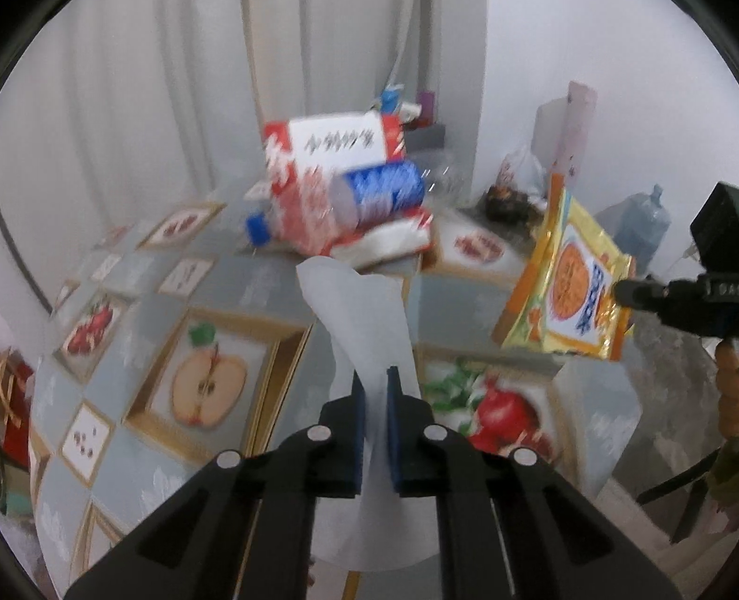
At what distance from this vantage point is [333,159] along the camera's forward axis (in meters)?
0.286

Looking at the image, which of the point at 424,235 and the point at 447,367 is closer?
the point at 447,367

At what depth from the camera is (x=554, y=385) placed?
6.86 inches

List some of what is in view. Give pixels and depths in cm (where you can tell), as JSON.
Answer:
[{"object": "fruit-patterned desk", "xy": [277, 280], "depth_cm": 26.7}, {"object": "red-and-white snack bag", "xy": [333, 148], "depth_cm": 28.3}, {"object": "blue-labelled plastic bottle", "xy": [371, 195], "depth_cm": 25.7}, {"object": "white tissue", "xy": [366, 322]}]

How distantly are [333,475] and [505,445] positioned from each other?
133mm

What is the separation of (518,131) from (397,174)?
4.717 feet

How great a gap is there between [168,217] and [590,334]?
0.579 m

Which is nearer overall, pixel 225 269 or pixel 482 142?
pixel 225 269

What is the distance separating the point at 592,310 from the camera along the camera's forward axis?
0.532 feet

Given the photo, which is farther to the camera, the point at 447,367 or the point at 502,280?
the point at 502,280

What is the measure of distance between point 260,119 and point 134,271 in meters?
0.817

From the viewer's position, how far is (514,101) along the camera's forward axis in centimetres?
105.2

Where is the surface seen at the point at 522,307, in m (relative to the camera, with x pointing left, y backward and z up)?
(-0.094, -0.161, -0.005)

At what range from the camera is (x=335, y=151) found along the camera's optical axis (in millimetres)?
284

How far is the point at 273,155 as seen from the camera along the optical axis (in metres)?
0.258

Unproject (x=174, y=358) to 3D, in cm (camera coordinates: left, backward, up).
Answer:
(16.5, -20.1, -4.9)

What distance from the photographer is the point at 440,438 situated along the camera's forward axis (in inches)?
3.03

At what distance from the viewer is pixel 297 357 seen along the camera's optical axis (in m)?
0.205
